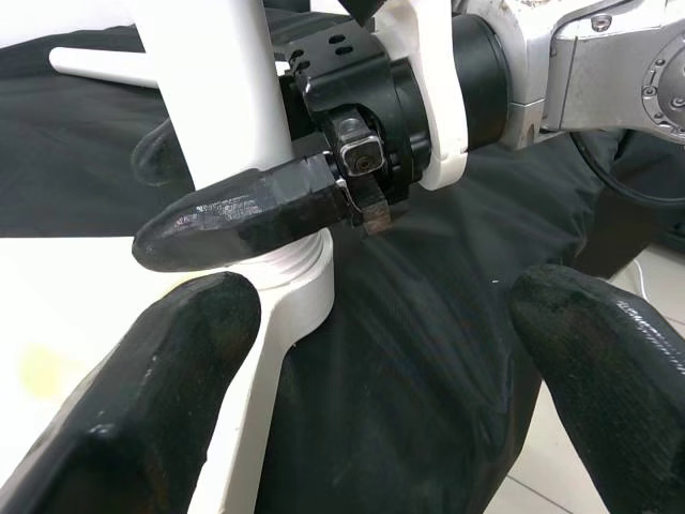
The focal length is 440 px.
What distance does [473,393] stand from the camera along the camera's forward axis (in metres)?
0.182

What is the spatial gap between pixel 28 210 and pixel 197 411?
0.263 metres

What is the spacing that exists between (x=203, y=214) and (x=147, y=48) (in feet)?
0.185

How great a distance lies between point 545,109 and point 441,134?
4.1 centimetres

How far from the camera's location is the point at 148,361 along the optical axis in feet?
0.206

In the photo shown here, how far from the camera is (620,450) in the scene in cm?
6.6

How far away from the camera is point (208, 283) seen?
87mm

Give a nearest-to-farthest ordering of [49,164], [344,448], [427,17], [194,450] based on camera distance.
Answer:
[194,450] → [427,17] → [344,448] → [49,164]

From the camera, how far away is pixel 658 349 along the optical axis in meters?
0.063

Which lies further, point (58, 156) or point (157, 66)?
point (58, 156)

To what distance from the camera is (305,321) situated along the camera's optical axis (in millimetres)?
186

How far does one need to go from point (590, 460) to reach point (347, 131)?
94mm

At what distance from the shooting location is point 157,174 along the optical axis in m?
0.194

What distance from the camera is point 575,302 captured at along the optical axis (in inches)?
3.09

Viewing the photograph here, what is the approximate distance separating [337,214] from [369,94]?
0.036m

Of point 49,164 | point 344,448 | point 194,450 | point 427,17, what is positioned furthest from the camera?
point 49,164

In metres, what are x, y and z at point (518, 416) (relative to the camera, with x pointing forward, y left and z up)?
(0.179, -0.071, -0.065)

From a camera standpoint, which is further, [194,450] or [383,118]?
[383,118]

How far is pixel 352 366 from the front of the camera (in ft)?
0.631

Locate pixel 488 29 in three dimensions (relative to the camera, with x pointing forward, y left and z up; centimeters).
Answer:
(13.6, -4.4, 7.0)

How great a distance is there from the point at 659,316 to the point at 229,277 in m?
0.078

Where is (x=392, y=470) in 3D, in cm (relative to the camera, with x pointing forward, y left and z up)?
(16.0, -1.7, -7.9)

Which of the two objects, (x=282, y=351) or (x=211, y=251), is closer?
(x=211, y=251)
